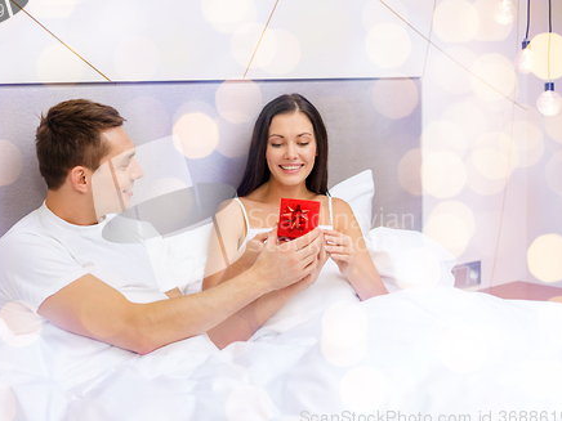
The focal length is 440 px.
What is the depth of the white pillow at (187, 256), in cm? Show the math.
Endpoints: (188, 227), (188, 294)
True size ≈ 22.6 cm
Apparent size = 294 − 227 = 67 px
Distance from the camera = focal length × true size ÷ apparent size = 440 × 22.6 ÷ 67 = 148.4 cm
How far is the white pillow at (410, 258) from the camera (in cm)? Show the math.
Endpoints: (372, 258), (456, 258)
True size ≈ 30.8 cm
Apparent size = 456 − 372 = 84 px
Distance from the camera = focal length × true size ÷ apparent size = 440 × 30.8 ÷ 84 = 161.3 cm
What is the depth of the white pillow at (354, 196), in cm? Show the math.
Endpoints: (363, 171), (363, 235)
True size ≈ 27.0 cm
Apparent size = 235 − 171 = 64 px
Distance from the camera = focal length × true size ÷ apparent size = 440 × 27.0 ÷ 64 = 185.6 cm
